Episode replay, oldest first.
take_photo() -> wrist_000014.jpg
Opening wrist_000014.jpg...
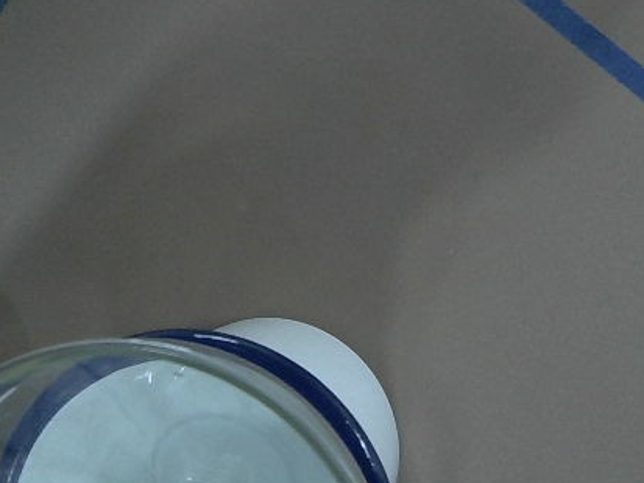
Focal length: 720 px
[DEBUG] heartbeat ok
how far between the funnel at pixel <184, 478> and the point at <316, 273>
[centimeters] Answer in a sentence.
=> It comes to 11.0 centimeters.
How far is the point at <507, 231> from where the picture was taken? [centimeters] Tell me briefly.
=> Depth: 27.4 centimeters.
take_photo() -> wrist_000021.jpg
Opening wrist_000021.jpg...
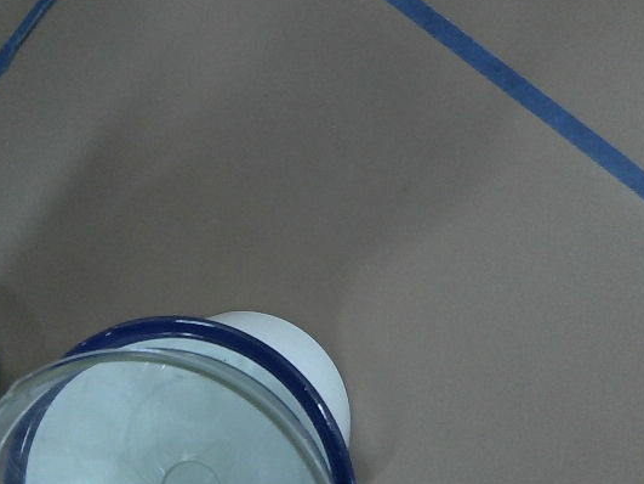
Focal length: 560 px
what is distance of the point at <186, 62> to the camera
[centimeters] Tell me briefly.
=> 27.6 centimeters.
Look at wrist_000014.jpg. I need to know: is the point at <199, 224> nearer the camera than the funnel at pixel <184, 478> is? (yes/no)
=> no
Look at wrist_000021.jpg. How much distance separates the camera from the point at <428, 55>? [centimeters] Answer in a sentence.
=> I'd estimate 26.5 centimeters.
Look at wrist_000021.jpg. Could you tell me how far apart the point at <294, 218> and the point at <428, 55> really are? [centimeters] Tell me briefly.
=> Around 9.8 centimeters.
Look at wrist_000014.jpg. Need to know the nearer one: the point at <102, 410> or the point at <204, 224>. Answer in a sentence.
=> The point at <102, 410> sits closer.
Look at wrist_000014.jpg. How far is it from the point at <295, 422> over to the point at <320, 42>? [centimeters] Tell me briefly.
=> Estimated: 16.1 centimeters.
